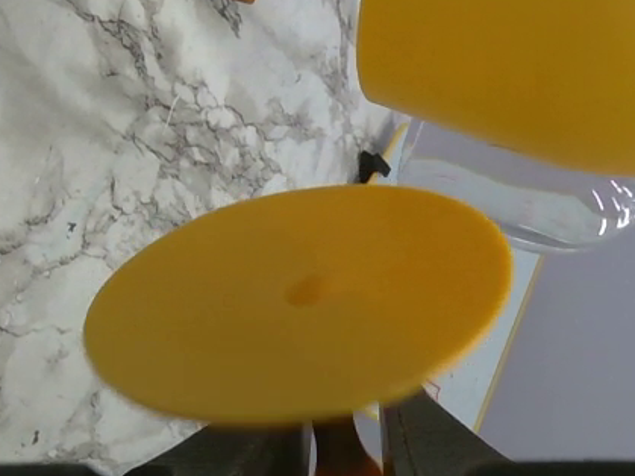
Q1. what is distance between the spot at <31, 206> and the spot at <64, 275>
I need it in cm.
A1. roughly 5.1 cm

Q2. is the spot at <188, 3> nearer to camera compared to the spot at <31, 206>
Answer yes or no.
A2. no

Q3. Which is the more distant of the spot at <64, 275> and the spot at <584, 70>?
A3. the spot at <64, 275>

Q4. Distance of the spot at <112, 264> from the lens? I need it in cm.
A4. roughly 37.6 cm

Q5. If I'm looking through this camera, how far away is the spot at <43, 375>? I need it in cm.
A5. roughly 35.5 cm

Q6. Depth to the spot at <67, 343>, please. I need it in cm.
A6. roughly 36.5 cm

